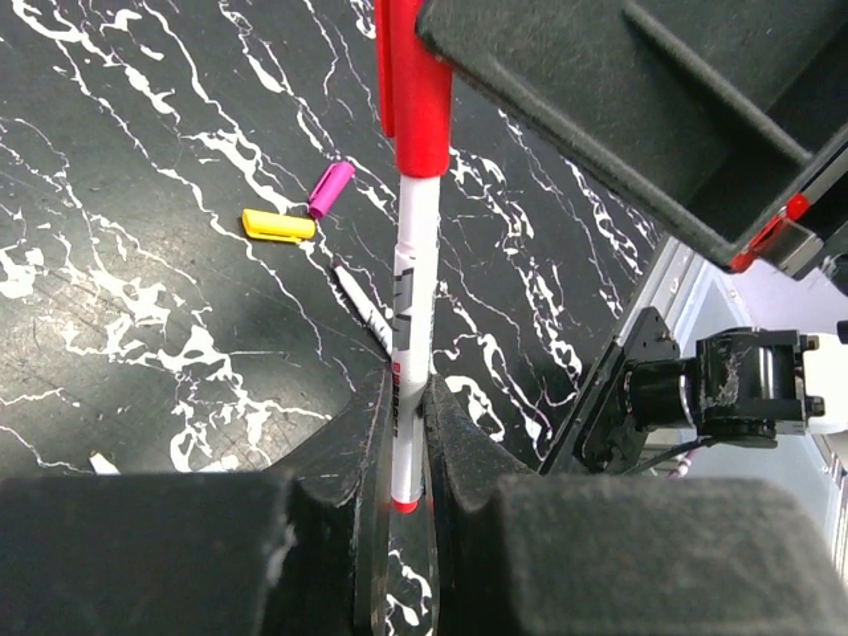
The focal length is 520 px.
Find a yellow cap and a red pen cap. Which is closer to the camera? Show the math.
Yellow cap: pixel (269, 225), depth ≈ 29.3 cm
Red pen cap: pixel (414, 78), depth ≈ 9.3 cm
Comparison: 9.3 < 29.3
Closer to the camera: red pen cap
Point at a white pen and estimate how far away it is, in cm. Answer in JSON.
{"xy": [366, 310], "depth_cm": 32.7}
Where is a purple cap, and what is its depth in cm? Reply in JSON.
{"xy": [339, 171], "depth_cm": 32.8}
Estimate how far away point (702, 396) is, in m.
0.402
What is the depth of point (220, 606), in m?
0.032
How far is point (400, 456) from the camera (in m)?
0.152
